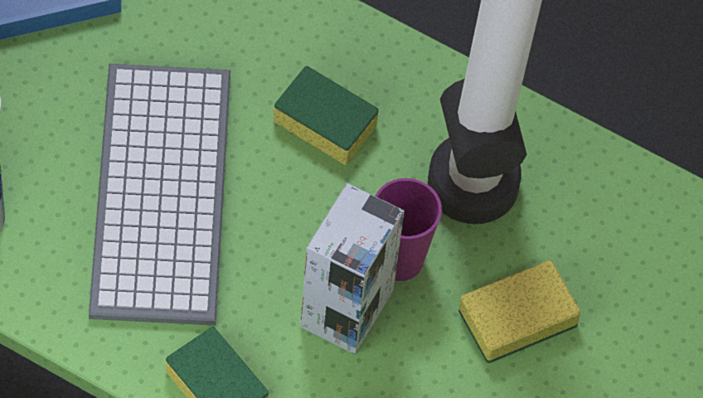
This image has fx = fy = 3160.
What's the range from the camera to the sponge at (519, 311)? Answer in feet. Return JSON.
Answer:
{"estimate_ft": 10.6}
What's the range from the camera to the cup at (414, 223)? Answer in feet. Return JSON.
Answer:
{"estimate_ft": 10.7}
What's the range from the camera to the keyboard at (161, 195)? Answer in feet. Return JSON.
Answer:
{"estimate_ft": 10.8}
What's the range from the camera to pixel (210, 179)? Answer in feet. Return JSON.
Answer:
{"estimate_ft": 10.8}
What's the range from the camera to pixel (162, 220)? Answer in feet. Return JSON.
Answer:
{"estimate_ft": 10.7}
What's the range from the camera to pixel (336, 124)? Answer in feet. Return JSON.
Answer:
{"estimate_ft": 10.9}
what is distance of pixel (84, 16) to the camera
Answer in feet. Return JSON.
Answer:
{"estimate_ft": 11.1}
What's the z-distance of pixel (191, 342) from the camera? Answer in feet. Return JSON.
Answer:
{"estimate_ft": 10.4}
